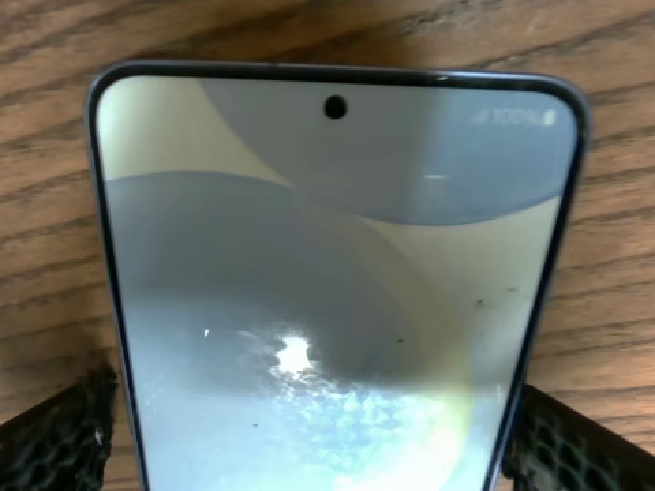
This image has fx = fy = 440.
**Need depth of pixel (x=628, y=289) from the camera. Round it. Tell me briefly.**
I'd say 9 centimetres.

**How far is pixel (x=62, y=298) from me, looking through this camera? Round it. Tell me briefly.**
Maybe 8 centimetres.

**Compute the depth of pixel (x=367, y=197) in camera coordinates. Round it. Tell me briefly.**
The depth is 7 centimetres.

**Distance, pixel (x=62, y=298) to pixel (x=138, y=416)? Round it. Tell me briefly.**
Estimated: 3 centimetres.

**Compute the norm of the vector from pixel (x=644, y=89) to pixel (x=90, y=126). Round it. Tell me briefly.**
The distance is about 9 centimetres.

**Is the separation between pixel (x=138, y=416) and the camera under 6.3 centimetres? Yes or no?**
no

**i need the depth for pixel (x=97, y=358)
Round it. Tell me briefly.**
That's 9 centimetres.

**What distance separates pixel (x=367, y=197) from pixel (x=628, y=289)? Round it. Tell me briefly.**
I'd say 5 centimetres.

